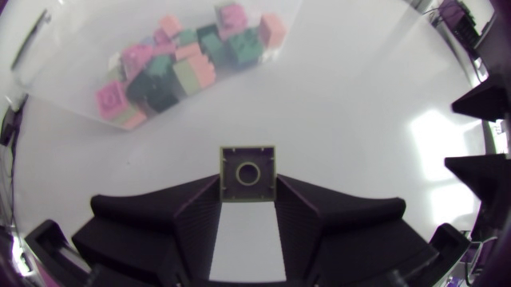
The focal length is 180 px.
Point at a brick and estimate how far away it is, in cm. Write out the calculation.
Pixel: (248, 160)
Edges: (219, 174), (275, 174)
Apparent size = 275 - 219 = 56 px
True size ≈ 3.1 cm
Depth = focal length · true size / apparent size = 180 · 3.1 / 56 = 10.0 cm
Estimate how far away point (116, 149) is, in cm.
19.6
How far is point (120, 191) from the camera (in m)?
0.179
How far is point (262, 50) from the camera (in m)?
0.197
